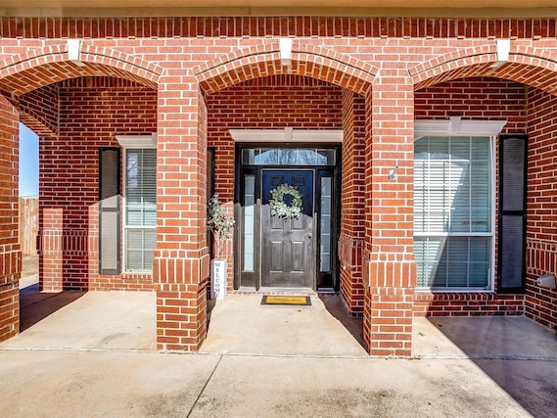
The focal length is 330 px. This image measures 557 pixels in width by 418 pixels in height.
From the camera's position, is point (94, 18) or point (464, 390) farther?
point (94, 18)

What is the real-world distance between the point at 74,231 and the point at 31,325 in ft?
6.16

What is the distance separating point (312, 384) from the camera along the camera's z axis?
2.90 metres

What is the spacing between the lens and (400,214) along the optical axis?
3384 millimetres

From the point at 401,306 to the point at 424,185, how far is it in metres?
2.10

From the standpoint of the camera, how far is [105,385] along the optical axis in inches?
115

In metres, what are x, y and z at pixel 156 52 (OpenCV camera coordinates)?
(-1.30, -1.67, 3.59)

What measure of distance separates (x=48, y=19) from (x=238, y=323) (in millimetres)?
4058

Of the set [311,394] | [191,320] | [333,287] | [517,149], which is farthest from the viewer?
[333,287]

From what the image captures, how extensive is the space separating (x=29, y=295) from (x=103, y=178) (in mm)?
2241

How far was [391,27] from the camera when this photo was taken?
11.3 feet

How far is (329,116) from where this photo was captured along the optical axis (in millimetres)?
5337

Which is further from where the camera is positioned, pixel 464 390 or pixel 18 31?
pixel 18 31

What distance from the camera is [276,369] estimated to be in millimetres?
3150

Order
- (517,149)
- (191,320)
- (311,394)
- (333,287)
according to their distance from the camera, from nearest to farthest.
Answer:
(311,394) → (191,320) → (517,149) → (333,287)

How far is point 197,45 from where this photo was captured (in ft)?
11.7

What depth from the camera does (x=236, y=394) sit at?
2767mm

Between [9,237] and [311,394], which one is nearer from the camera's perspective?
[311,394]

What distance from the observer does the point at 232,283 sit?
5662 millimetres

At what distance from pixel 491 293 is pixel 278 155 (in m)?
3.91

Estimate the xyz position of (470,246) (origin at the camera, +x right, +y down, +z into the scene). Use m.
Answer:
(2.83, 0.55, 4.77)

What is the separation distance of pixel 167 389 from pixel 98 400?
1.71 ft

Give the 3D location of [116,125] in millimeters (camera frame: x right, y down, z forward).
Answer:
(-2711, -1402, 5698)
